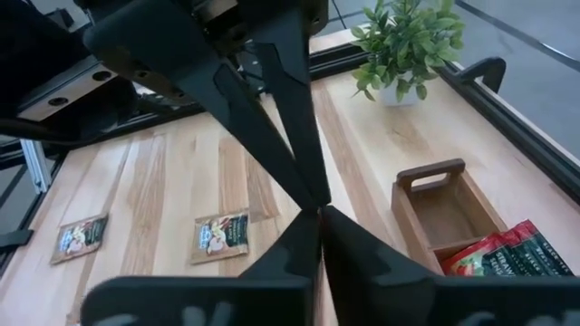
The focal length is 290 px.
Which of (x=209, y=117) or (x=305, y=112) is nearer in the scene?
(x=305, y=112)

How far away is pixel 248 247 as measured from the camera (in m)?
0.360

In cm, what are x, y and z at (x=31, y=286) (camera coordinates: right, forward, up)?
(-34.4, 38.5, -16.0)

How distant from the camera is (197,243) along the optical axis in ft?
1.232

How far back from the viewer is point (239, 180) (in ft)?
1.442

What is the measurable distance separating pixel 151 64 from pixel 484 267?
0.933 feet

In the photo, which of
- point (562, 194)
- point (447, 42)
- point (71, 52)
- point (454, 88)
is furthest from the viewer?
point (454, 88)

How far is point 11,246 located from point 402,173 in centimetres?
56.2

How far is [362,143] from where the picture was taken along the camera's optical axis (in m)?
0.439

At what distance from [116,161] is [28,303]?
246mm

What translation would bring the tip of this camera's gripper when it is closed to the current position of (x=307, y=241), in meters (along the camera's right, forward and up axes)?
(-0.006, -0.034, -0.001)

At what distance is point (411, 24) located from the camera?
361 mm

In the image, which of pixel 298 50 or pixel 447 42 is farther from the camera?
pixel 447 42

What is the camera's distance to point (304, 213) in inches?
3.86

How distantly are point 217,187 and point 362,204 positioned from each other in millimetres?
210

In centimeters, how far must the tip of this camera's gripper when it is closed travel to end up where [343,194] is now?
28.2

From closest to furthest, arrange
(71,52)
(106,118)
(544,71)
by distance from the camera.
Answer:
1. (71,52)
2. (106,118)
3. (544,71)

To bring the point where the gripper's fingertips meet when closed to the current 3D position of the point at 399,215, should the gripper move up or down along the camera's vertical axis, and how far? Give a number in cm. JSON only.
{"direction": "down", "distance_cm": 3.8}

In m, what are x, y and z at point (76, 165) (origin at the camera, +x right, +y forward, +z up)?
(-0.407, 0.552, -0.001)

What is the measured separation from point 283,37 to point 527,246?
26.1 centimetres

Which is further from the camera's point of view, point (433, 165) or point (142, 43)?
point (433, 165)

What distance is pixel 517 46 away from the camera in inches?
73.72

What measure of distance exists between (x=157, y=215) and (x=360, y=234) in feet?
1.346

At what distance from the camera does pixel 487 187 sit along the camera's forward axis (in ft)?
1.141

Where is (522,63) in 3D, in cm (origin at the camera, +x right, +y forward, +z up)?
(138.2, 174.7, 60.6)

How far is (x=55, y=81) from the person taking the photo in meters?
0.108

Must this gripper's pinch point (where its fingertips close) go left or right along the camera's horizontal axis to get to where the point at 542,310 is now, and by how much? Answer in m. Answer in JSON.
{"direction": "right", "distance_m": 0.021}
